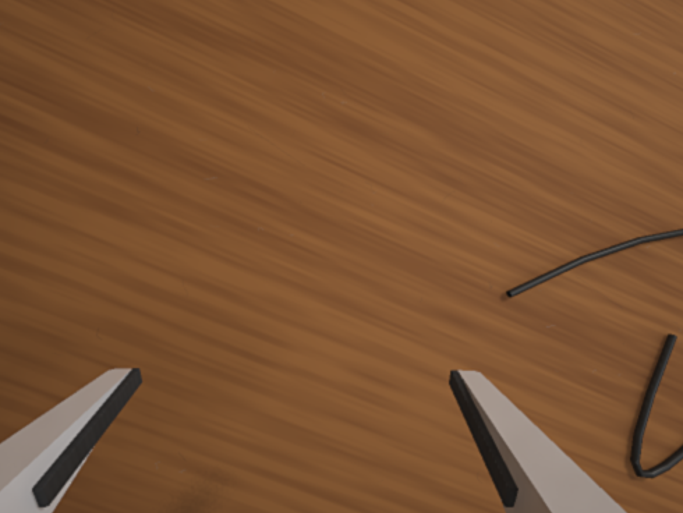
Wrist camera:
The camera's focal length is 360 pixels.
Q1. does the surface at (661, 393) sit further than 3.9 in away from the lens
True or false?
A1. True

Q2. closer to camera: the surface at (593, 126) or the surface at (127, 127)?
A2. the surface at (127, 127)

Q3. What's the length of the vector from the surface at (127, 127) to the surface at (661, 393)? A rough figure will do.
A3. I'd say 13 in.

Q4. Which object lies further away from the lens, the surface at (397, 120) or the surface at (255, 378)?
A4. Looks like the surface at (397, 120).

Q5. what depth is the surface at (459, 324) at
A rough figure will do.
A5. Estimated at 7 in.

Q6. How far into the scene is the surface at (607, 7), counting from the camera? A rough figure will do.
A6. Around 9 in.

Q7. What is the true 3D distance from the surface at (607, 7) to the surface at (397, 120)? A rough figure will do.
A7. It comes to 6 in.

